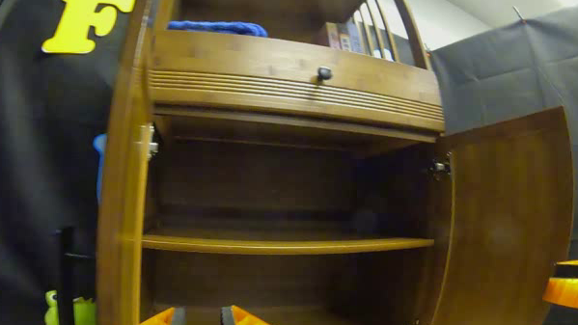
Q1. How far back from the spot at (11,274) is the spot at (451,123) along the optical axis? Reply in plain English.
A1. The spot at (451,123) is 0.835 metres farther back.

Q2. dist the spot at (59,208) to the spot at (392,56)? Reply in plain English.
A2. ~1.057 metres

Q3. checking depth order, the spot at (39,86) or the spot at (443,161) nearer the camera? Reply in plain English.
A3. The spot at (443,161) sits closer.

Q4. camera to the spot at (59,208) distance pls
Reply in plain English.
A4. 0.681 metres or so.

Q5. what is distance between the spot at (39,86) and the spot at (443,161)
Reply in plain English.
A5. 1.085 metres or so.

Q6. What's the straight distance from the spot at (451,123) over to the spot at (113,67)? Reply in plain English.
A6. Roughly 1.489 metres.

